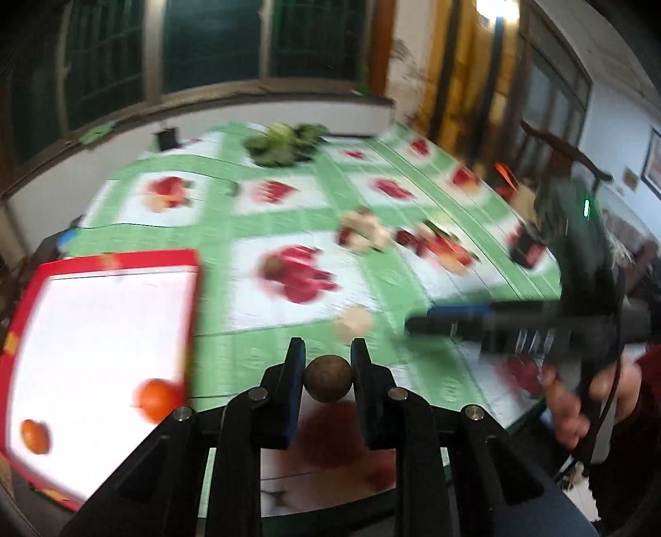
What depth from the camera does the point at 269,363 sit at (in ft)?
0.614

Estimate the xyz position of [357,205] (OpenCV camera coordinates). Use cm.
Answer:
(4.5, -11.2, 37.3)

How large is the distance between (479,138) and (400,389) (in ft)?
5.450

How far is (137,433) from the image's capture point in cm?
12.1

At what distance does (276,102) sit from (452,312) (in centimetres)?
135.3

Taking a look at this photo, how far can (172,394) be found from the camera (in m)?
0.131

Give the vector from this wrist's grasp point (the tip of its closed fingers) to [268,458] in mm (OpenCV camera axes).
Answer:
(-39, 83, 4)

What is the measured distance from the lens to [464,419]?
61 millimetres

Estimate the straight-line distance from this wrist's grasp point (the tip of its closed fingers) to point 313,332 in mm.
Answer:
82

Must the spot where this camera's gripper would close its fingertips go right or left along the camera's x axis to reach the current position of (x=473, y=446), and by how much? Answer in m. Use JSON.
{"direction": "right", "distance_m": 0.040}

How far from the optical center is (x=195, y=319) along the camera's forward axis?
0.207m

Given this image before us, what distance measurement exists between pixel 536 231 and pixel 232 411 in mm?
416

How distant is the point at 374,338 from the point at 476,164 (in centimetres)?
163.5

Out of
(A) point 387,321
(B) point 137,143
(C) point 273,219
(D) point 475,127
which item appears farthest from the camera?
(D) point 475,127

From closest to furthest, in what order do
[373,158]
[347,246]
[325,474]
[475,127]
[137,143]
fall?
[325,474]
[347,246]
[373,158]
[137,143]
[475,127]

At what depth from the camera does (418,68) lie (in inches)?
42.71

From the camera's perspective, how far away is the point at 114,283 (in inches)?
8.28

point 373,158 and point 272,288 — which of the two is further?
point 373,158

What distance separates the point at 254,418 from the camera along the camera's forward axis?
0.068 meters

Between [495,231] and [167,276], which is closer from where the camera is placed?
[167,276]

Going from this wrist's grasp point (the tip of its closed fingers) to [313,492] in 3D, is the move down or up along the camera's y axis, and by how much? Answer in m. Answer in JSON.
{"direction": "down", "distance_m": 0.101}

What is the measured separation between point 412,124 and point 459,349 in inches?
64.28

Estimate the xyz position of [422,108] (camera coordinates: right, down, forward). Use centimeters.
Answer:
(60.9, -109.0, 127.9)

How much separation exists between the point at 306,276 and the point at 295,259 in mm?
28

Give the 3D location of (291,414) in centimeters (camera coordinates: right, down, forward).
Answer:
(-1.2, 4.4, 7.5)

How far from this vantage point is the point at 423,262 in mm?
289

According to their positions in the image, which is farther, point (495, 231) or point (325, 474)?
point (495, 231)
